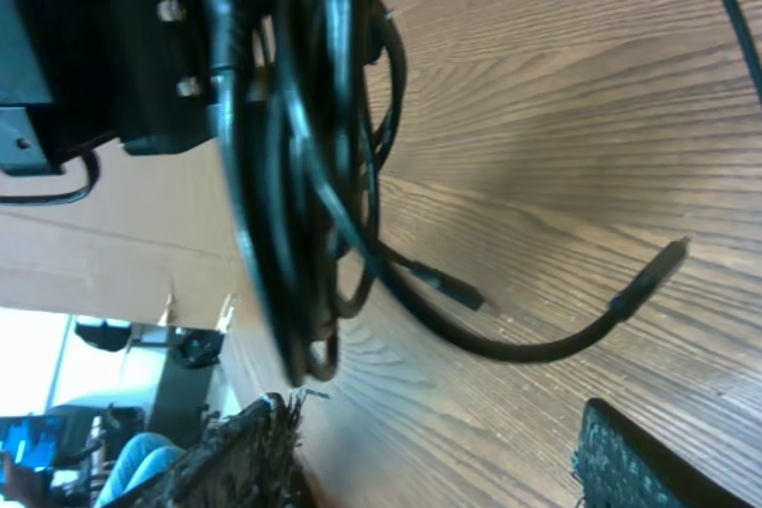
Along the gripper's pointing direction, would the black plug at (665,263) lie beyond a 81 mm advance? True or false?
True
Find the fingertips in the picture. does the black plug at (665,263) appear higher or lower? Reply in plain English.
The black plug at (665,263) is higher in the picture.
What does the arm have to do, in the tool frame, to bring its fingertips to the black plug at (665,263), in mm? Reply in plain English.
In the end effector's own frame, reaching the black plug at (665,263) takes a move of 121 mm right, 39 mm down and 155 mm forward.
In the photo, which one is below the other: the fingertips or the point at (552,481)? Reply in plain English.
The point at (552,481) appears below the fingertips in the photo.
